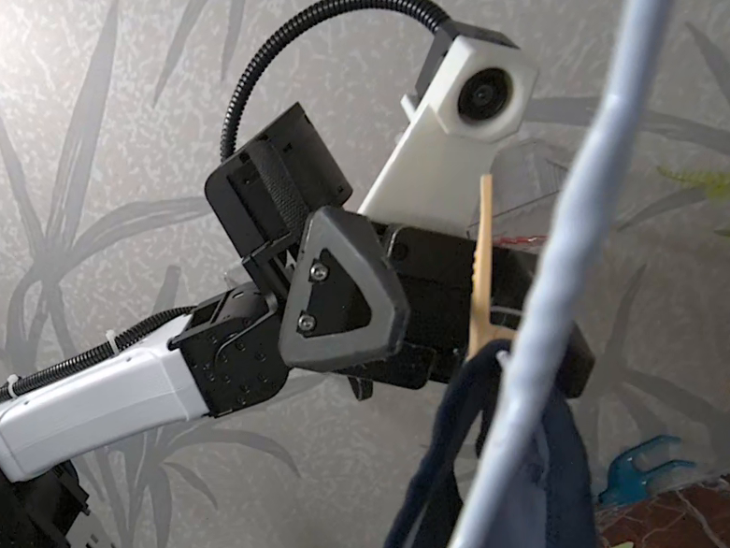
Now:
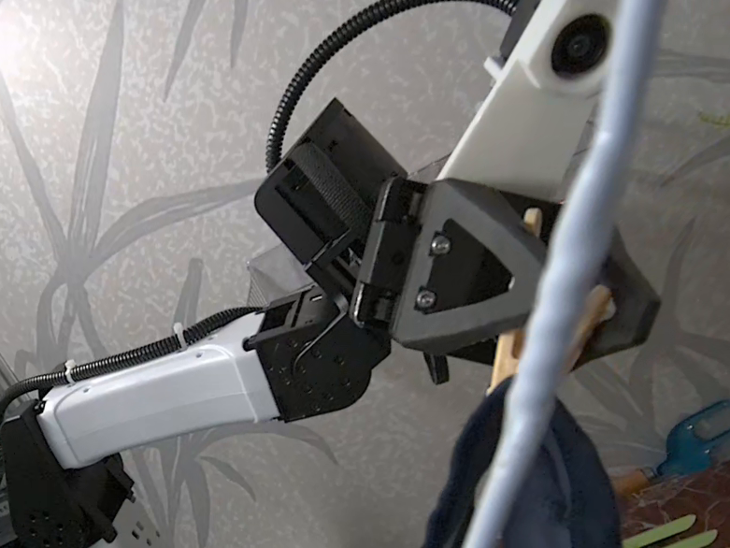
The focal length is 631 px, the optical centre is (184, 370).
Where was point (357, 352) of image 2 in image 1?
moved
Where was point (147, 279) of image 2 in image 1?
[123, 282]
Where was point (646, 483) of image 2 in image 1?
hidden
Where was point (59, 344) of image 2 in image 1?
[29, 341]
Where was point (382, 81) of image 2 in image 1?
[367, 108]
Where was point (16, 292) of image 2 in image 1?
out of view
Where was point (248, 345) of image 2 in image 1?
moved
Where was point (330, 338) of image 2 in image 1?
moved
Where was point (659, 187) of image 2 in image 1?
[616, 232]
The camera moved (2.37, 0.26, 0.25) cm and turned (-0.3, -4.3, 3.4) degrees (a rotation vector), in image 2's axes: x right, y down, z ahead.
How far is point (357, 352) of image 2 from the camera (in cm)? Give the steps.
In image 1: it moved, so can't triangulate
Depth by eye ≈ 36.5 cm
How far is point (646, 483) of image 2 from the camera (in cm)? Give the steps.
In image 1: hidden, so can't triangulate
Depth by eye ≈ 70.8 cm
